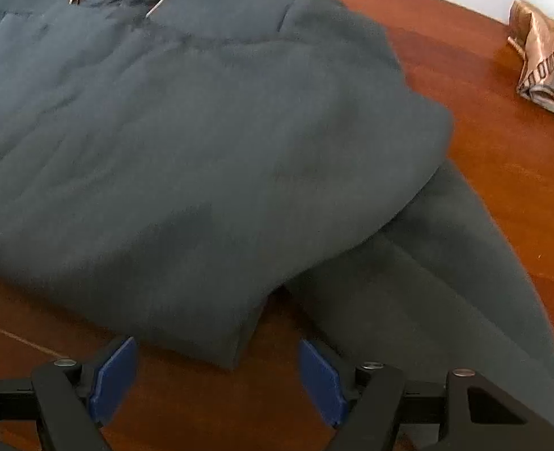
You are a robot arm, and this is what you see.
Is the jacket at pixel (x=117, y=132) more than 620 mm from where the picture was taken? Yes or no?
no
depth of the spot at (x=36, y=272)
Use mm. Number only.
201
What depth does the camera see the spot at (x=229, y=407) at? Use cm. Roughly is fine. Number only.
24
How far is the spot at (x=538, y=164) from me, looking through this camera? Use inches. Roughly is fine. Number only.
15
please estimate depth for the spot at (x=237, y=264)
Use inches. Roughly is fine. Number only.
8
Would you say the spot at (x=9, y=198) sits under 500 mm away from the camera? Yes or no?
yes
